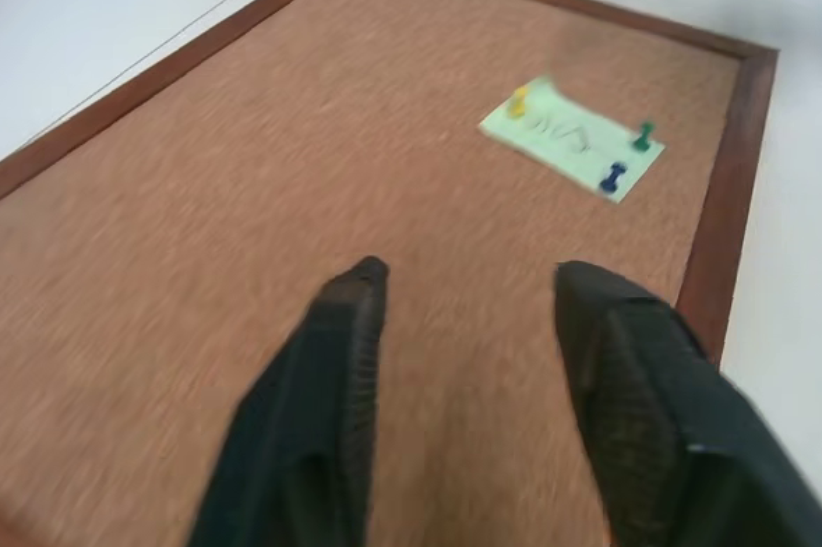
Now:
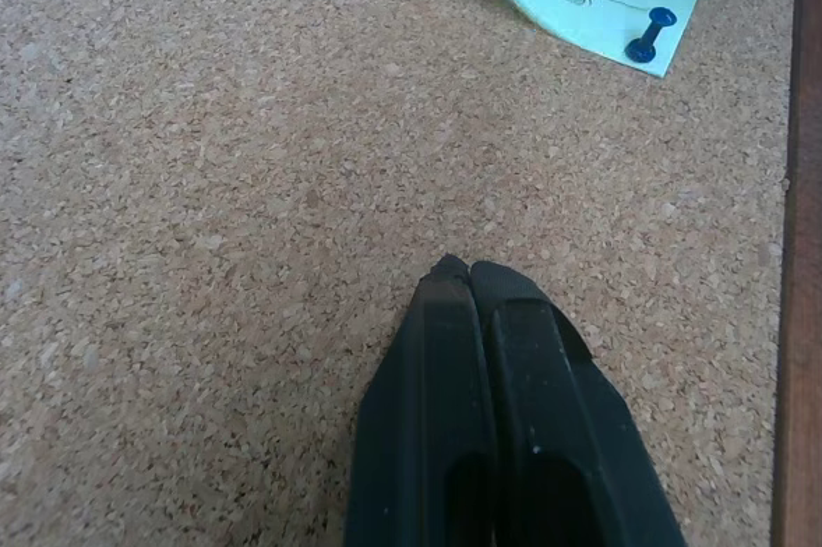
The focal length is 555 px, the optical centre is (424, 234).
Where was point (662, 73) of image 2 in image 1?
[619, 199]
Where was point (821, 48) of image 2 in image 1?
[725, 188]
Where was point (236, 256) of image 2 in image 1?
hidden
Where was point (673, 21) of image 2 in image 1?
[624, 170]
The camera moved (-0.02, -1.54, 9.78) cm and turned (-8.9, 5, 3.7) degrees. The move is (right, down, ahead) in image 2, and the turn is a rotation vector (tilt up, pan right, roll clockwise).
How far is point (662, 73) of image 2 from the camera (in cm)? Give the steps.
Match in image 1: (619, 199)
Lens distortion: small
Corrected for the turn = (619, 199) rotated by (8.9, -5, -3.7) degrees = (565, 102)
Shift in x = 565 − 662 = -97 px
Pixels from centre = 565 − 424 = 141 px
Depth = (focal length × move right − pixels from centre × move ahead) / shift = (555 × (-0.02) − 141 × 9.78) / (-97) = (-11.1 − 1378.98) / (-97) = -1390.08 / (-97) = 14.3 cm
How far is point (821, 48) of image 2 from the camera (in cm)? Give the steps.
Match in image 1: (725, 188)
Lens distortion: too large to triangulate
Depth ≈ 15.3 cm
